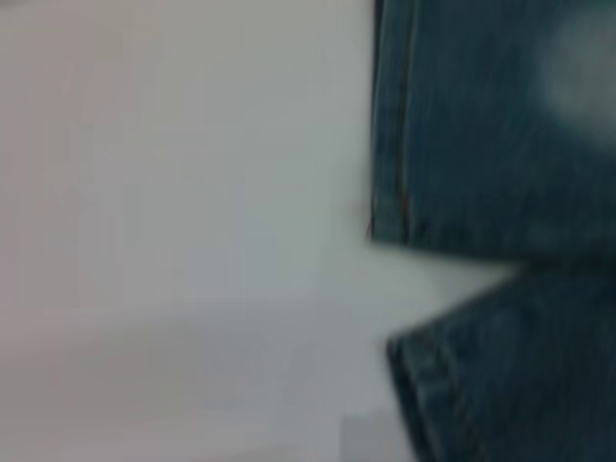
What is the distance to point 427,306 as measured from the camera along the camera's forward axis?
0.26 meters

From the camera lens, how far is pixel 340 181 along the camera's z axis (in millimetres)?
299

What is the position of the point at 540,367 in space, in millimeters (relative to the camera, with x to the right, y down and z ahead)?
(95, 53, 235)

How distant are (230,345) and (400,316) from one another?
3.11 inches

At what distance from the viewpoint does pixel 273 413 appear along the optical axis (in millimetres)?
253

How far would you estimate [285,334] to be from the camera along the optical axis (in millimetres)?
266

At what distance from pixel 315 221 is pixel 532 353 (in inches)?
4.54

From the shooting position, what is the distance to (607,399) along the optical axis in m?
0.22

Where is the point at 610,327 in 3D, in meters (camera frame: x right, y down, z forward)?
(0.122, 0.037, 0.234)

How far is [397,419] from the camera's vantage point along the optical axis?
0.791 feet

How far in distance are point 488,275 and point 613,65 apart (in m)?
0.12

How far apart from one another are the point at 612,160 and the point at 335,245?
0.13 meters

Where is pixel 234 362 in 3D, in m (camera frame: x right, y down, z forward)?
(-0.030, 0.059, 0.267)

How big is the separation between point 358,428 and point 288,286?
7.2 cm

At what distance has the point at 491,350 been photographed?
24.2 cm

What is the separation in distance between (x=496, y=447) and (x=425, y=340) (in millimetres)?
48

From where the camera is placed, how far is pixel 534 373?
0.769ft

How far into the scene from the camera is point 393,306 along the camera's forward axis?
0.26 meters
